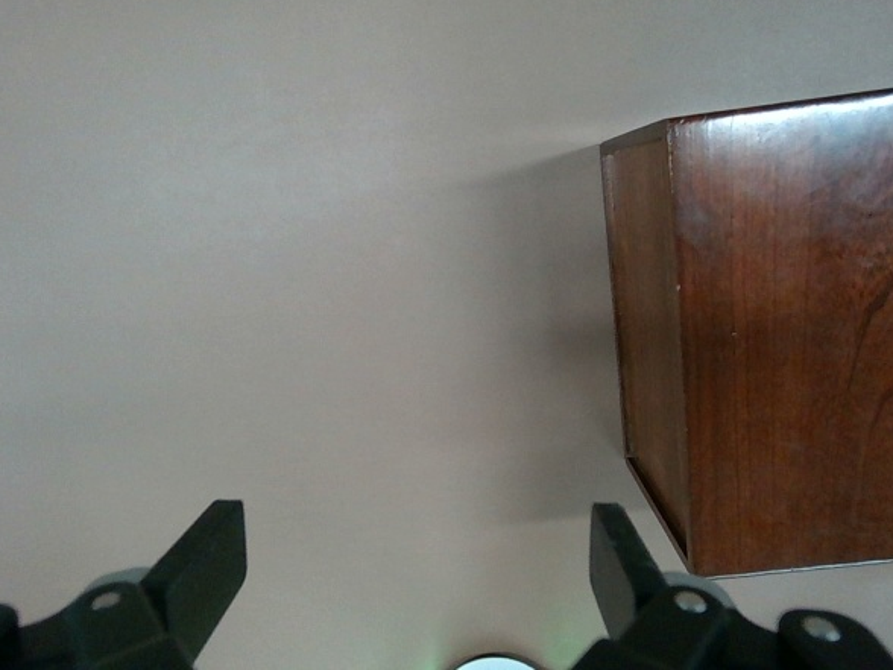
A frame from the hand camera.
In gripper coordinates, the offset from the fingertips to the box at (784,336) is 24.1 centimetres to the right, 2.3 centimetres up and 24.8 centimetres forward.
